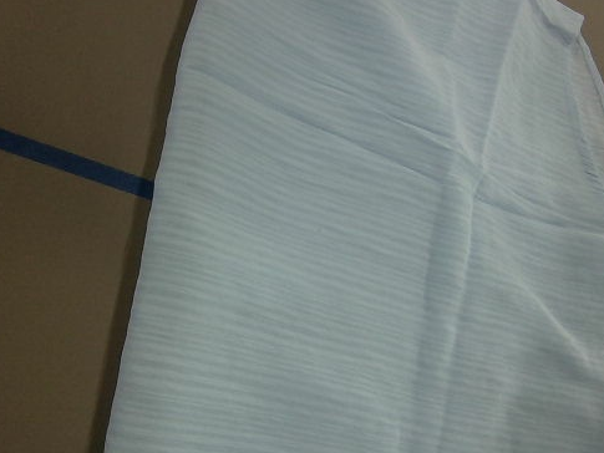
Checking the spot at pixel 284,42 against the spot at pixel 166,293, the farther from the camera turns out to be the spot at pixel 284,42.
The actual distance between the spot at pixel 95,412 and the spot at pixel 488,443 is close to twenty-three centimetres.
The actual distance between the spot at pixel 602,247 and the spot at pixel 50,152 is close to thirty-seven centimetres.
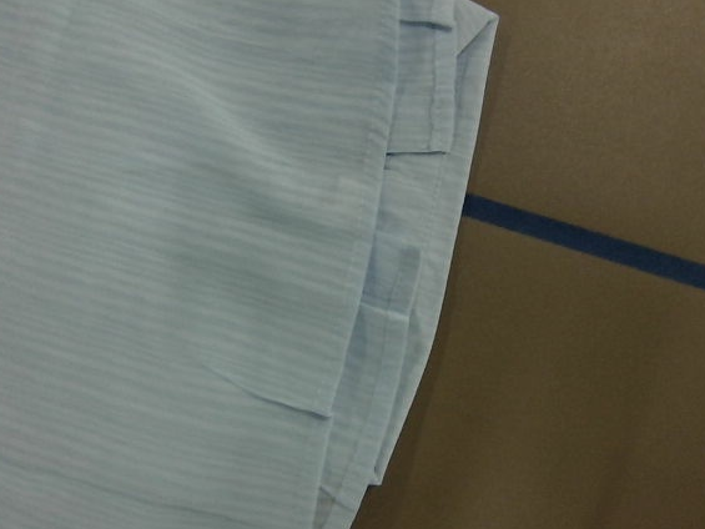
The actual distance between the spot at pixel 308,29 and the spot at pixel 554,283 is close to fifteen centimetres.
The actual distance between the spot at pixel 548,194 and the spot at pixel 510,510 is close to thirteen centimetres.
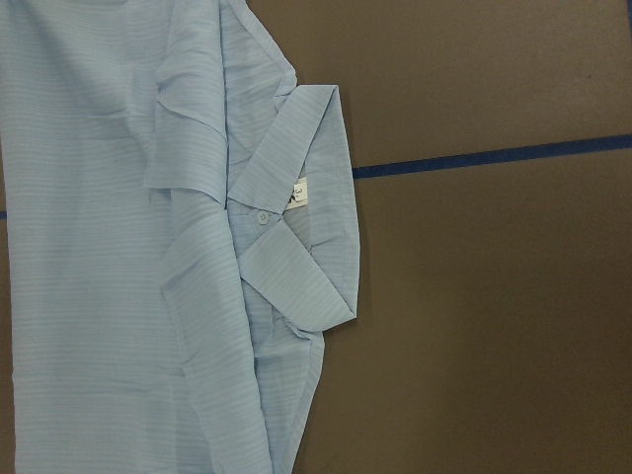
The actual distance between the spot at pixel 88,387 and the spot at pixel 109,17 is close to forty-one centimetres.
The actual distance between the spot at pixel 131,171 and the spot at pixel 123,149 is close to three centimetres.
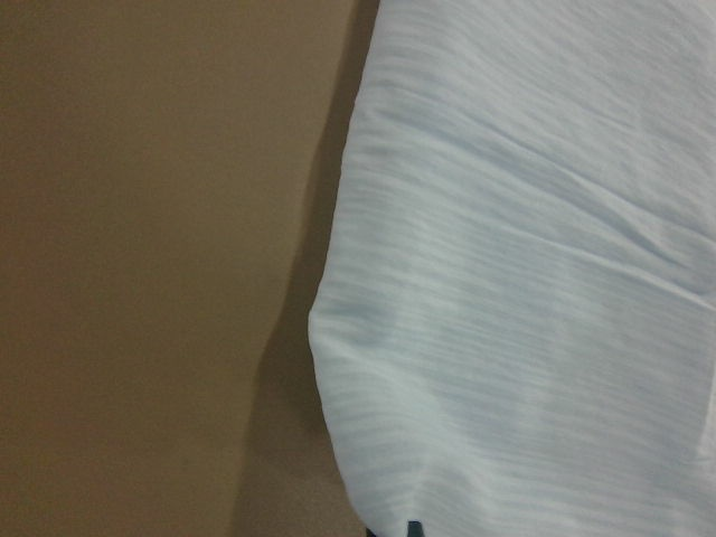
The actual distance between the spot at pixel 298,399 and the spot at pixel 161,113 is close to ten centimetres.
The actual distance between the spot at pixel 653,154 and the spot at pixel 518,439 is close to thirteen centimetres.
